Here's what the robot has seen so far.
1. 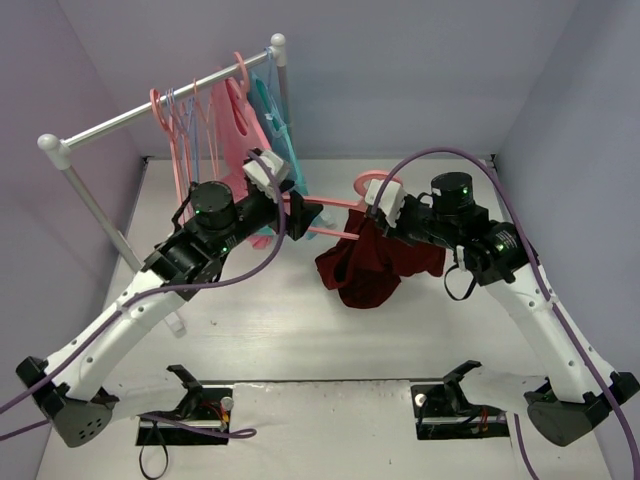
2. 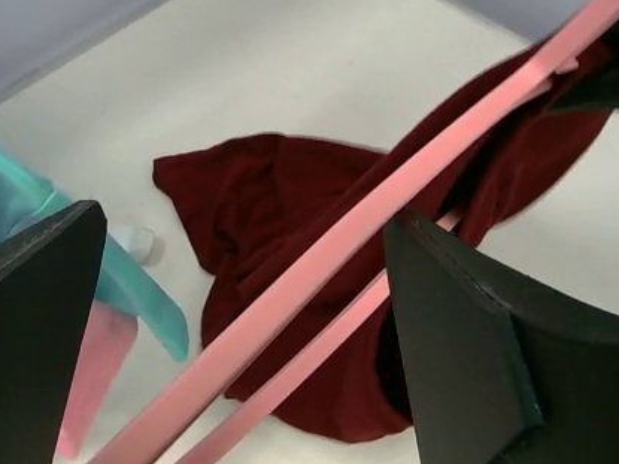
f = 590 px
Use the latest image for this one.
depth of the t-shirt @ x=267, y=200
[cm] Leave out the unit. 54.9
